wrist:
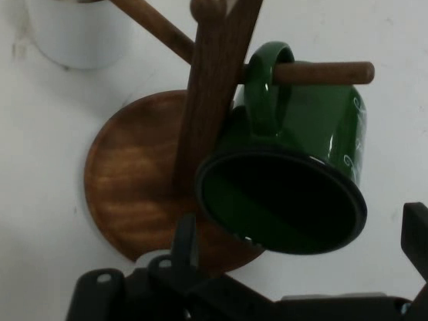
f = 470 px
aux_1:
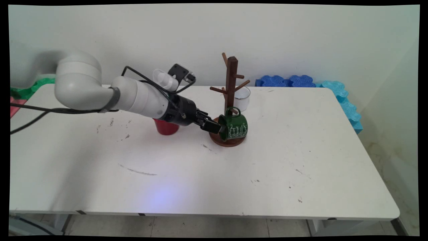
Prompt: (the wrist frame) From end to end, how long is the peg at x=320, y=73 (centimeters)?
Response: 4.3

